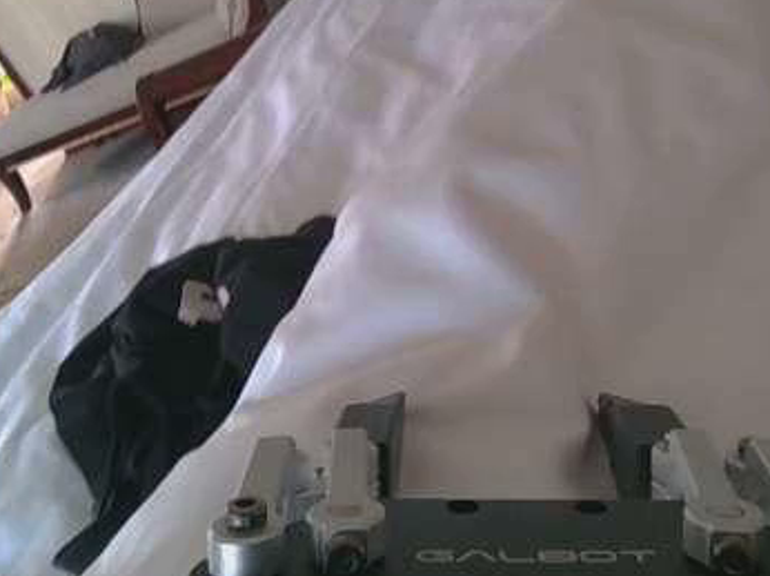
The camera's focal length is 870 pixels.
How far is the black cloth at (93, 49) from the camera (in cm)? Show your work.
Actual size ~ 44.4 cm
Edges: (51, 71), (135, 29)
Size in the image = sqrt((135 - 51)**2 + (71 - 29)**2) = 94 px
Distance from the camera = focal length * actual size / size in the image = 870 * 44.4 / 94 = 410.9 cm
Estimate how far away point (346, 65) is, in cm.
110.6
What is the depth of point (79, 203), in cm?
371.4
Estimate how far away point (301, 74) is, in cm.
117.3
